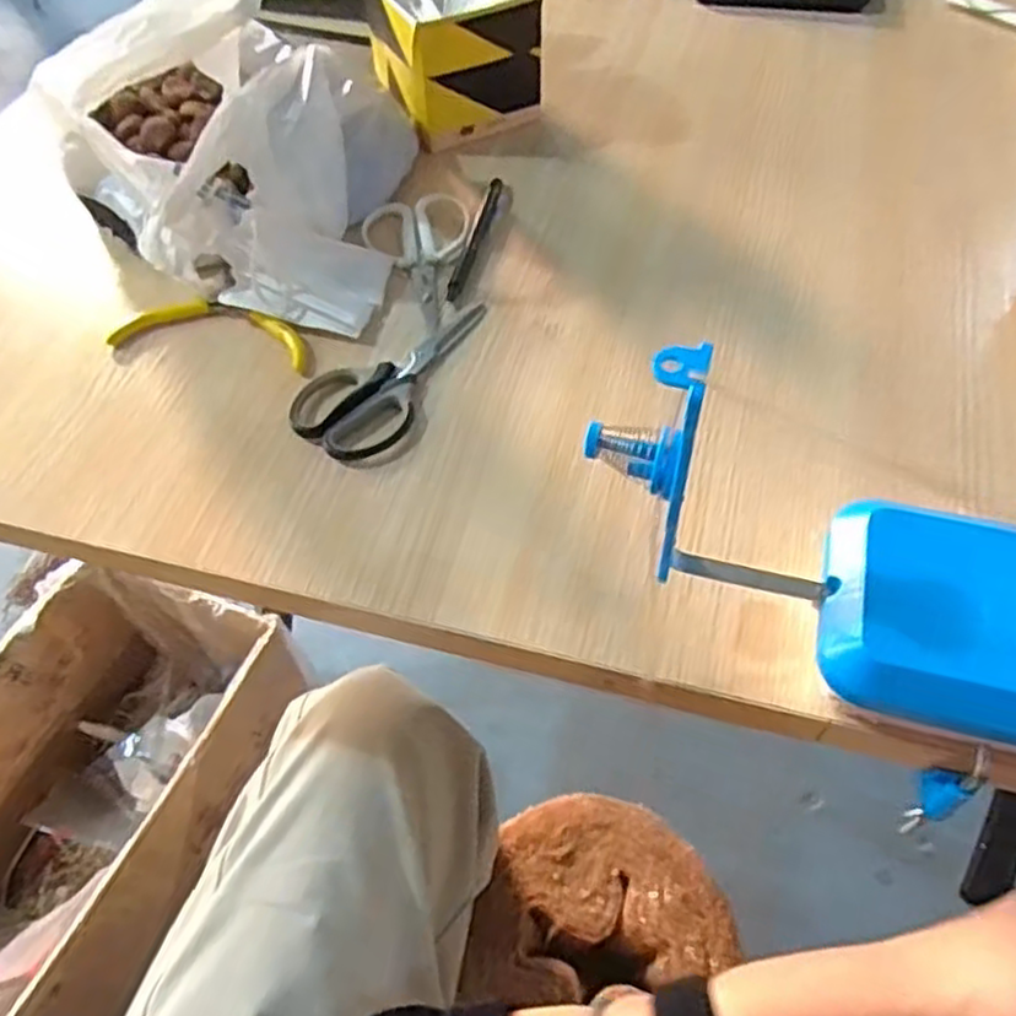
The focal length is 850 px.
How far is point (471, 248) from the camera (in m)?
0.60
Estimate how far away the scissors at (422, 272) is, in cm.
58.9
